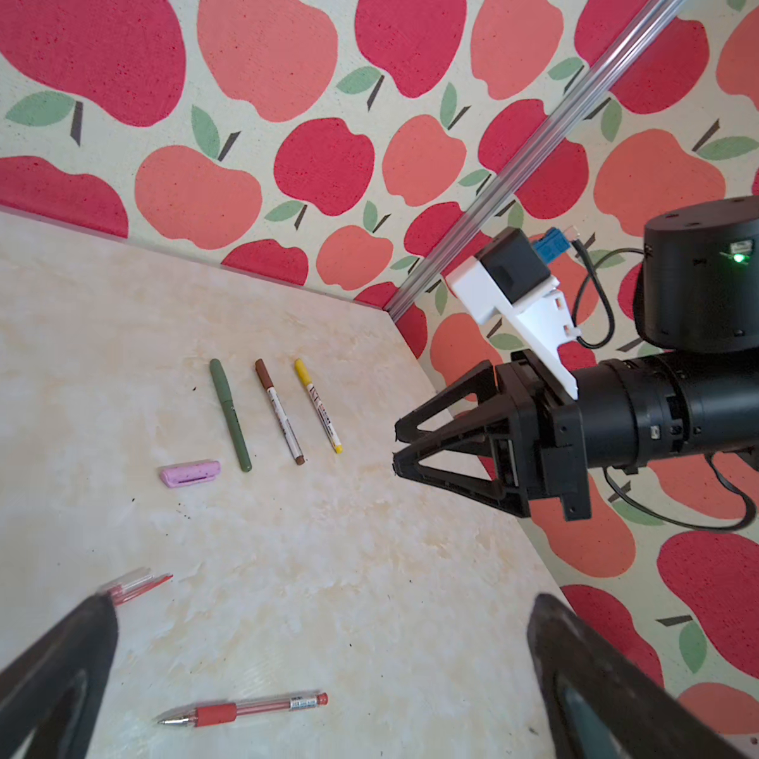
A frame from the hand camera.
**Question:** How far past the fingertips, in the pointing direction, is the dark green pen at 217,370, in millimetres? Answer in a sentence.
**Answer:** Along the gripper's pointing direction, the dark green pen at 217,370 lies ahead of the fingertips by 391 mm.

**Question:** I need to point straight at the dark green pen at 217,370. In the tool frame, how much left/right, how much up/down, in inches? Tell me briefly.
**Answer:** Shift 4.6 in to the left and 5.4 in down.

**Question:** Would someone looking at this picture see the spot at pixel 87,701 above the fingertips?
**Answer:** No.

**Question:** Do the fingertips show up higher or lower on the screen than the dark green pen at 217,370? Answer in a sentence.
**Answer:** In the image, the fingertips appear lower than the dark green pen at 217,370.

